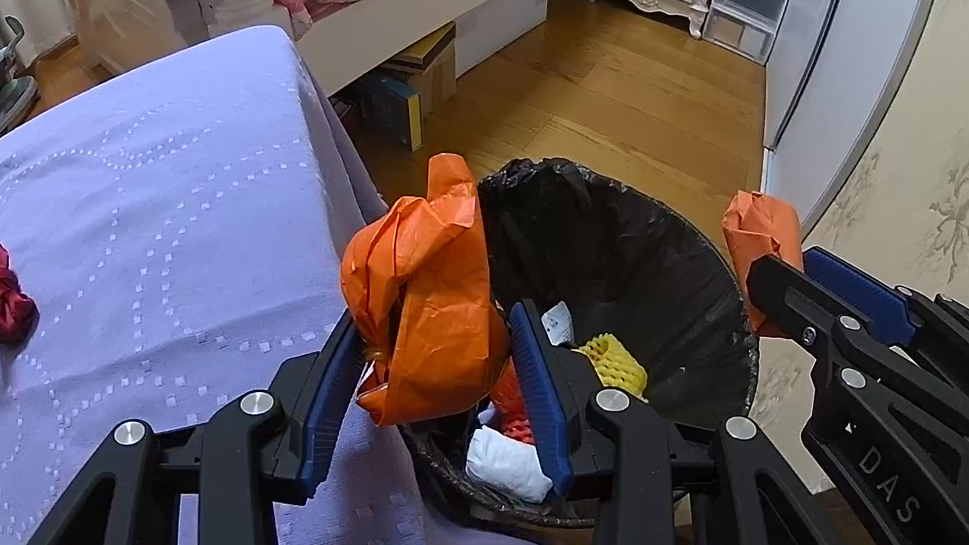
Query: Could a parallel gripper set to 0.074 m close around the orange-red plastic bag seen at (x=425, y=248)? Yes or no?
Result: yes
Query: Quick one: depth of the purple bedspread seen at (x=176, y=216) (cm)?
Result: Depth: 17.4 cm.
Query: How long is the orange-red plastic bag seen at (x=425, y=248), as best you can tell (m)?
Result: 0.052 m or so.
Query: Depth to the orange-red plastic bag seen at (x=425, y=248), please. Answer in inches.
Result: 3.9 in or so.
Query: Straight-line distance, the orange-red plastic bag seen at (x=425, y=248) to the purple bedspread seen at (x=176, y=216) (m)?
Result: About 0.135 m apart.
